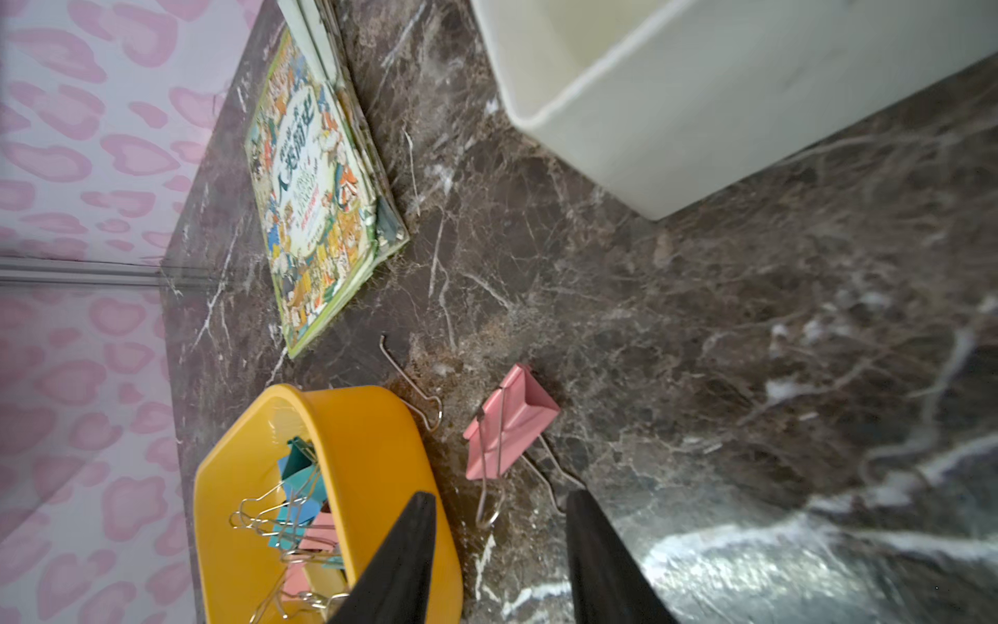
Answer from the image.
* **the pink clip @ x=532, y=408 depth value:** 15.0 cm
* **the pink clip @ x=532, y=408 L/R:** right
